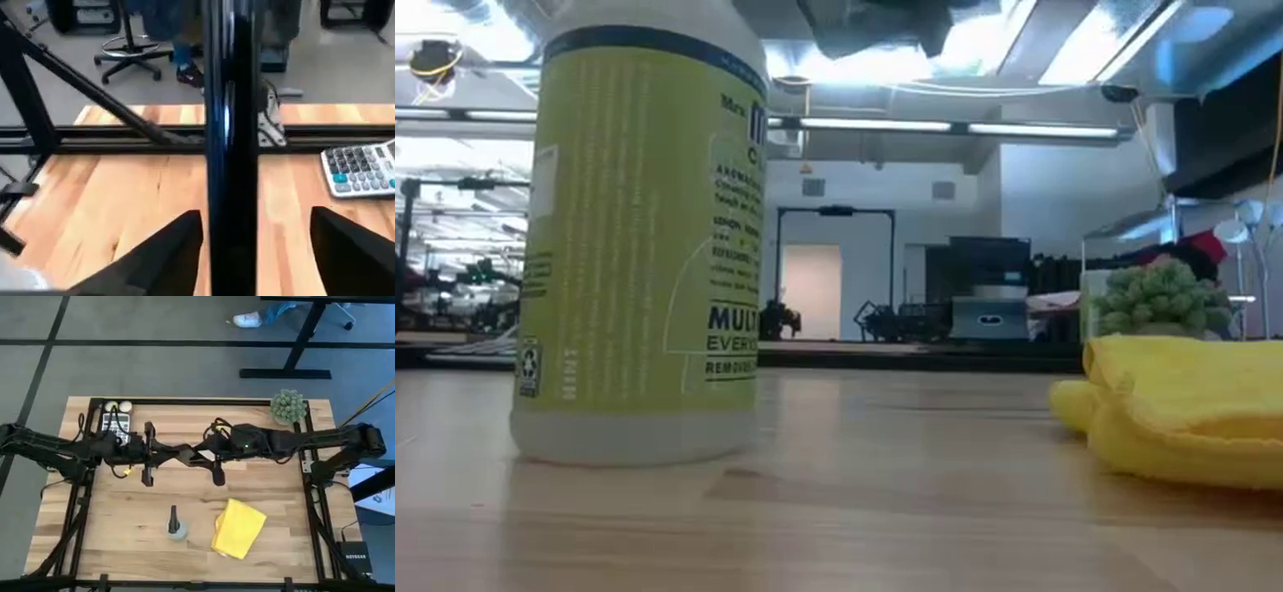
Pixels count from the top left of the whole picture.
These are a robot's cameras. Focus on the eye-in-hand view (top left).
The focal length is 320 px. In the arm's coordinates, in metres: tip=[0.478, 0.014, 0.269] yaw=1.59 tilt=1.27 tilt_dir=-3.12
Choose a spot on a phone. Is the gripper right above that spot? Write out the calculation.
Phone: at (231, 142)
Where the gripper would land: (257, 226)
Error right in the image ≈ -0.009 m
Error up in the image ≈ -0.007 m, after correcting for the viewing angle (in raw pixels, the point is above the landing spot)
Image right, in the arm's axes = (cos(yaw), sin(yaw)) = (cos(1.59), sin(1.59)) = (-0.019, 1.000)
Image up, in the arm's axes = (-sin(yaw), cos(yaw)) = (-1.000, -0.019)
Move = error right · image right + error up · image up = -0.009 · (-0.019, 1.000) + (-0.007) · (-1.000, -0.019) = (0.007, -0.009) m
New position = tip + move = (0.478, 0.014) + (0.007, -0.009) = (0.485, 0.005) m
Length of the move = √(0.007² + (-0.009)²) = 0.011 m
Lined up (within 0.02 m)? 0.011 < 0.02, so yes
